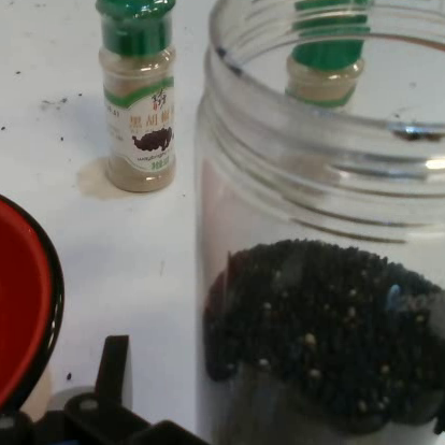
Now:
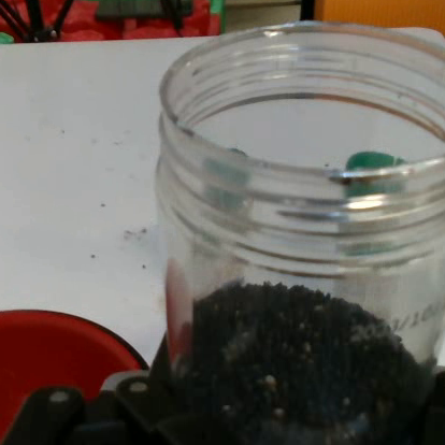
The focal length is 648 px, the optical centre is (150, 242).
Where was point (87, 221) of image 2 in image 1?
[0, 90]
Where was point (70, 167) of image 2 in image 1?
out of view
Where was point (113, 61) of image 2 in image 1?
out of view
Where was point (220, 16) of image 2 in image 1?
out of view
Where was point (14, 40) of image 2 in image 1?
out of view
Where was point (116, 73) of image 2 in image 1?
out of view
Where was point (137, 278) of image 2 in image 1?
[54, 152]
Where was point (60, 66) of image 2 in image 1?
out of view
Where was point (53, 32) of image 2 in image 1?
out of view
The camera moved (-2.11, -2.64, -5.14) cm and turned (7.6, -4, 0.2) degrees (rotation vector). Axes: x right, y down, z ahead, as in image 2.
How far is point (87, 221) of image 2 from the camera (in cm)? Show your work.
Same point in image 1: (0, 90)
Lens distortion: small
Without the rotation = (0, 90) rotated by (-7.6, 4, -0.2) degrees = (49, 180)
Shift in y = 180 - 221 = -41 px
Pixels from centre = 180 - 242 = -62 px
Depth = (focal length × move down - pixels from centre × move ahead) / shift = (648 × (-2.64) - (-62) × (-5.14)) / (-41) = (-1710.72 - 318.68) / (-41) = -2029.4 / (-41) = 49.5 cm
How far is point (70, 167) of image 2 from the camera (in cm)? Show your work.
Same point in image 1: out of view, so can't triangulate
Estimated depth ≈ 57.7 cm
